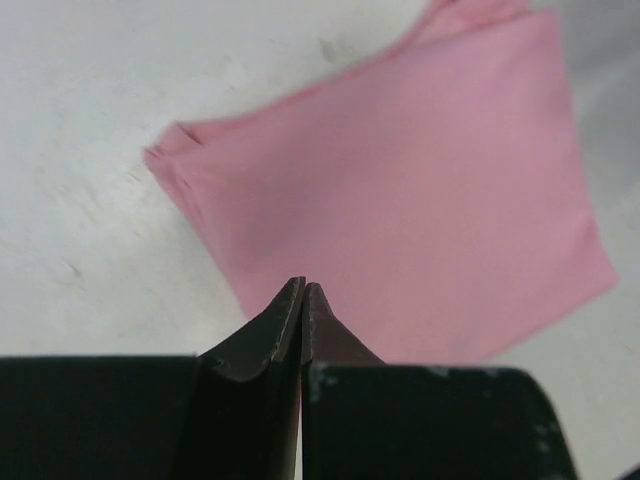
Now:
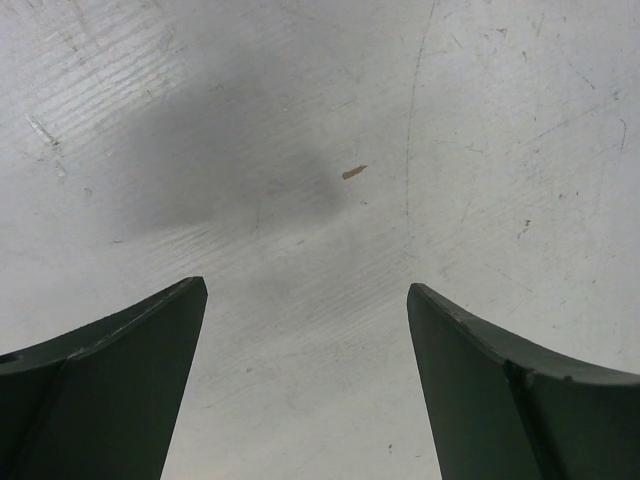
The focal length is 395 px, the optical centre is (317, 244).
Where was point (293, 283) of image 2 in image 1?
hidden
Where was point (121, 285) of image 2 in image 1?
hidden
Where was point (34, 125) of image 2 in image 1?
[65, 263]
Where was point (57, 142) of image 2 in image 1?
[79, 272]
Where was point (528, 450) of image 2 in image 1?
on the gripper
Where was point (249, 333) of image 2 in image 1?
hidden
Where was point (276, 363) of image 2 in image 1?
hidden
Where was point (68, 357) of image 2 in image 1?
on the gripper
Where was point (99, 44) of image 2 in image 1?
[104, 209]
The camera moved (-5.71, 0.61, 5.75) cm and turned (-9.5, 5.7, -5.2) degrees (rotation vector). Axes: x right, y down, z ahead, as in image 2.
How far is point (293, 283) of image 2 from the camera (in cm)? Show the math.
Match in image 1: hidden, so can't triangulate
Depth ≈ 20.4 cm
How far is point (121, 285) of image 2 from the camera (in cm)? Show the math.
Match in image 1: hidden, so can't triangulate
Depth ≈ 18.1 cm
